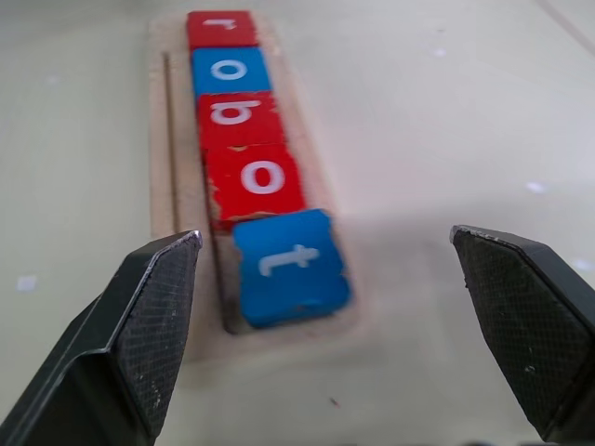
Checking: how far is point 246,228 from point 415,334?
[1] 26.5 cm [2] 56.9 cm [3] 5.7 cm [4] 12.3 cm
[3] 5.7 cm
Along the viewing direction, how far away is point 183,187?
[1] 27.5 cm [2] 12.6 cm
[2] 12.6 cm
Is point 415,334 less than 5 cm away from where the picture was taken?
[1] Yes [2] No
[2] No
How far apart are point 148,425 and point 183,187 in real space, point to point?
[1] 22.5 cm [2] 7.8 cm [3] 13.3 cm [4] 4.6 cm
[2] 7.8 cm
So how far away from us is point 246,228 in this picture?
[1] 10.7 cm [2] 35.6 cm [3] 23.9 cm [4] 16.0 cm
[1] 10.7 cm
